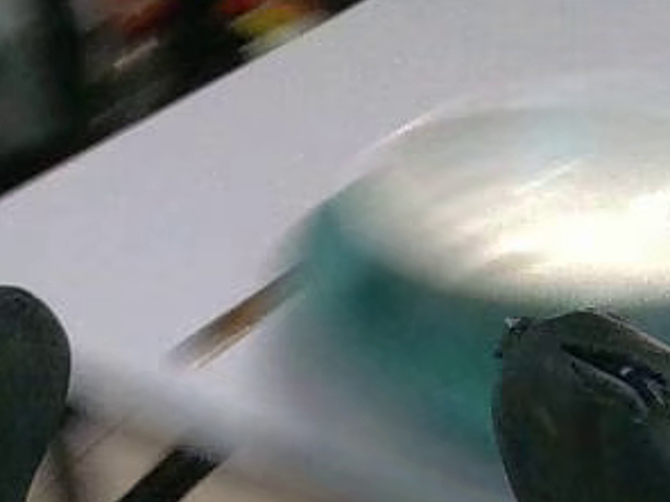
### please estimate depth for pixel (98, 333)
Report lengths in centimeters. Round it.
~38 cm.

### Quick one: depth of pixel (211, 277), in centimeters? Round it.
~41 cm.

### Tell me how far into the scene pixel (646, 394) sits, measured from the camera. Report lengths in centimeters. Round it.
~8 cm.

### Give me the range from the camera to pixel (363, 188). Report lengths in centimeters. Round it.
~32 cm.

### So how far is pixel (207, 412) from pixel (646, 394), in centimeters? Round it.
~27 cm.

